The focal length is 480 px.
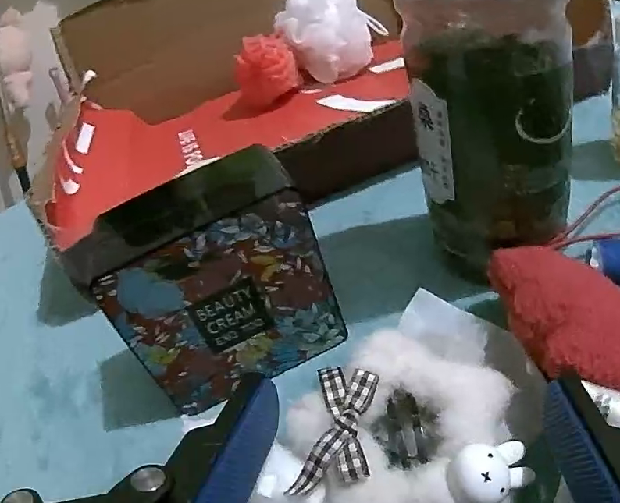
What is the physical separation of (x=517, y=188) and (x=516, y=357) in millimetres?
55

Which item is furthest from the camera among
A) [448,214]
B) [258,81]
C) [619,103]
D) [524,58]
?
[258,81]

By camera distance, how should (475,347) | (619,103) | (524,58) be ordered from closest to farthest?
(524,58) < (475,347) < (619,103)

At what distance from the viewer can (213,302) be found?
0.143m

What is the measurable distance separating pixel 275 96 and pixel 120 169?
132mm

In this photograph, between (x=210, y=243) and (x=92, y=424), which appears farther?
(x=92, y=424)

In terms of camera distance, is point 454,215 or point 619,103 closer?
point 454,215

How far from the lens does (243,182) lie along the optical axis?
0.470 ft

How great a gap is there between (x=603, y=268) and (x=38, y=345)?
26.3 centimetres

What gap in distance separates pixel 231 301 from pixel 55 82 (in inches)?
44.85

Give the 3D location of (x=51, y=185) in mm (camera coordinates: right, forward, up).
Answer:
(-135, 221, 33)

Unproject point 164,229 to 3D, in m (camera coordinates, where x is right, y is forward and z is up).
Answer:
(-0.042, 0.135, 0.006)

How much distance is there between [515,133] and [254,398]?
106mm

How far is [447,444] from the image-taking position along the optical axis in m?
0.108

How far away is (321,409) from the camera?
0.398ft

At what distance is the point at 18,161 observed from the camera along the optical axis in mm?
977

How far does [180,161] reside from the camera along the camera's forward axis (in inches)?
13.51

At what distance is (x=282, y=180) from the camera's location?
13.8cm

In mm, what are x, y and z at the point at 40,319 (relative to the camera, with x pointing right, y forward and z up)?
(-155, 241, -36)

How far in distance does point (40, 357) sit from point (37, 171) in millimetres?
95

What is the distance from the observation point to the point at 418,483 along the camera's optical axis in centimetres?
10.1

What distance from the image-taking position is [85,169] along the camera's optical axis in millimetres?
306

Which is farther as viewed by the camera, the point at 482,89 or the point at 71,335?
the point at 71,335
